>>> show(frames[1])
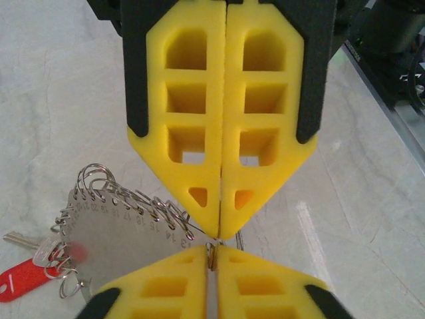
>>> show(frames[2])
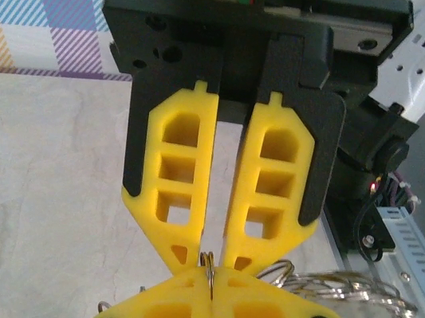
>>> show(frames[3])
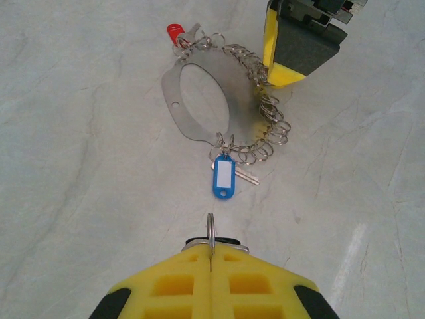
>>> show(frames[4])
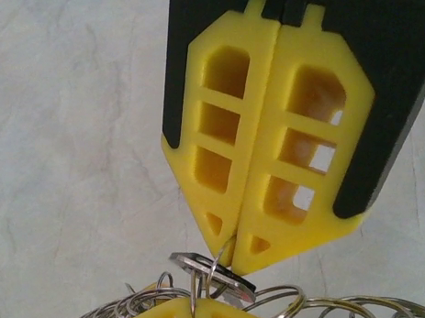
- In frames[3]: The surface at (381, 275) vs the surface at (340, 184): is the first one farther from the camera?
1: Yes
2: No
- 2
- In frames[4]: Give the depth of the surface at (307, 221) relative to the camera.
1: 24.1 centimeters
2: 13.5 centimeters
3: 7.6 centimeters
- 3
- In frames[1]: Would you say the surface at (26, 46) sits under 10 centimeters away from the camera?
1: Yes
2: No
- 2
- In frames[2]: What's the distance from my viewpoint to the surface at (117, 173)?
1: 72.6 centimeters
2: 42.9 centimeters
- 2
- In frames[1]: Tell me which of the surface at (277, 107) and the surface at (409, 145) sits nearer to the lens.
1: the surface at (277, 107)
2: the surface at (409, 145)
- 1
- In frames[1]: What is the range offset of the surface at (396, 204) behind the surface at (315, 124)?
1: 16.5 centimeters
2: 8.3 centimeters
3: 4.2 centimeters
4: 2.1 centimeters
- 1
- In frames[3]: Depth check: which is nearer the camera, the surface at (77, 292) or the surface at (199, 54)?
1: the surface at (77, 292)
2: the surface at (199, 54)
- 1
